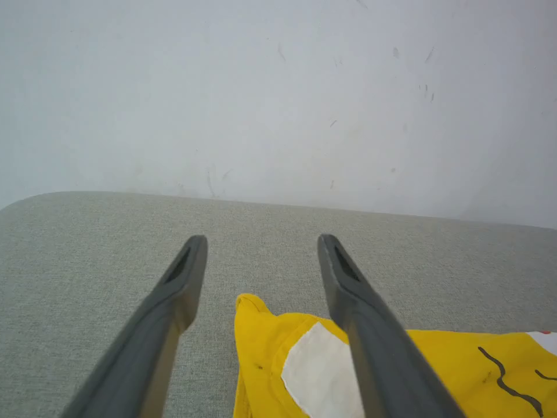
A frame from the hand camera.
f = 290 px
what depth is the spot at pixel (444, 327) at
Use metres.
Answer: 0.256
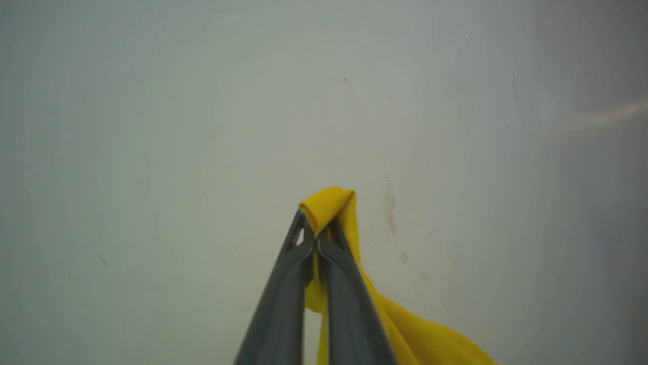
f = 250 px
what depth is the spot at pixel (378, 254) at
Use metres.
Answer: 0.387
